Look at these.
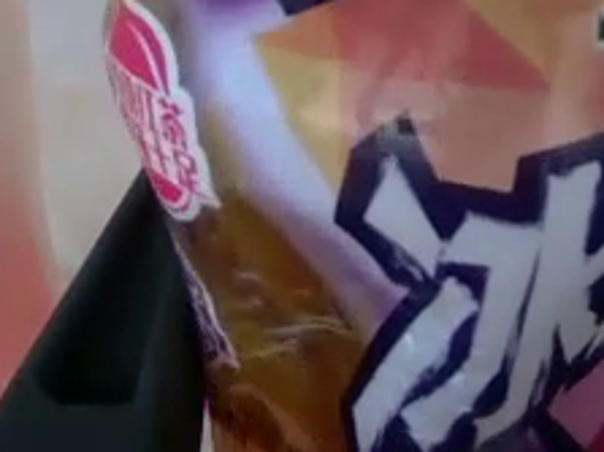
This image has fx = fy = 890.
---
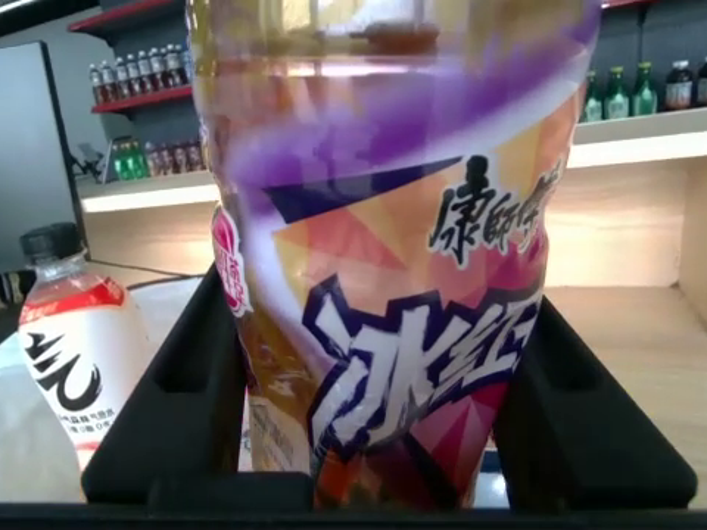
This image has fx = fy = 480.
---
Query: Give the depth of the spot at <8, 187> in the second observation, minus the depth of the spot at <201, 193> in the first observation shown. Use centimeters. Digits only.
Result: 56.7
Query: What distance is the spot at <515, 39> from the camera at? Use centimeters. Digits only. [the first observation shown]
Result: 6.0
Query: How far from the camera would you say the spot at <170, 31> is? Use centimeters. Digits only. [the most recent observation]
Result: 199.8
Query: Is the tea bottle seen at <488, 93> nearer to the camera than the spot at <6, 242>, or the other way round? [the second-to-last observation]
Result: tea bottle seen at <488, 93>
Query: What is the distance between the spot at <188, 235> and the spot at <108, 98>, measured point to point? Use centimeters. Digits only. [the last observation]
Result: 179.8
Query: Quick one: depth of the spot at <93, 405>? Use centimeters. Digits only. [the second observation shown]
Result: 26.2
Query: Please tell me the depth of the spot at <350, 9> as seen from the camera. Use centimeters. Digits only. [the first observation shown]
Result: 6.0
